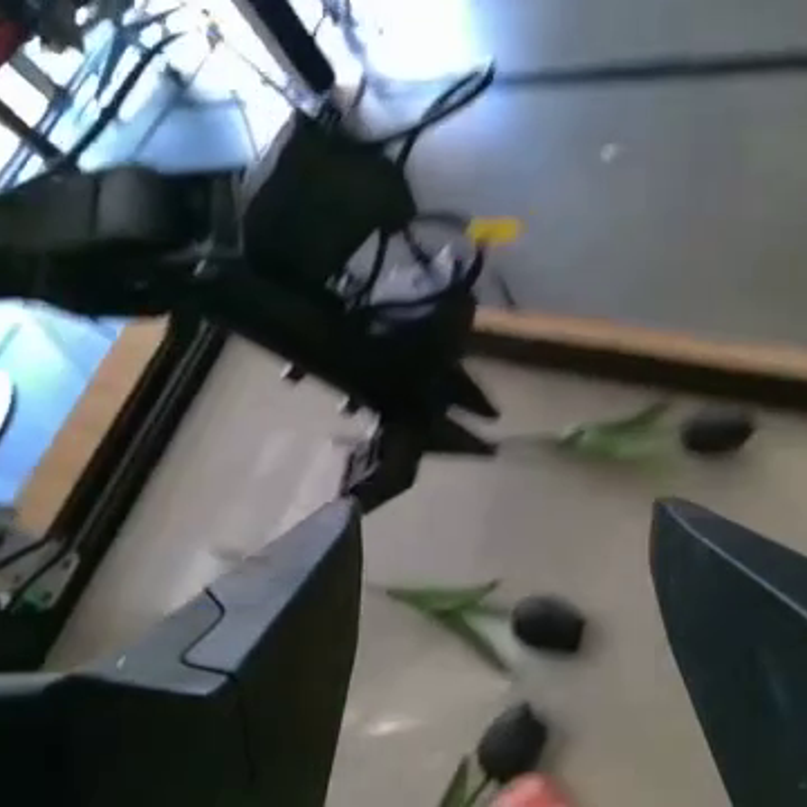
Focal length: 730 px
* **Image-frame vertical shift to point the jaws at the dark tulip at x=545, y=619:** down
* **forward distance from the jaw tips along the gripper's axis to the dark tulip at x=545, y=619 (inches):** 10.8
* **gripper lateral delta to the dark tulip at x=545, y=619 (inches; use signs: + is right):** 1.8
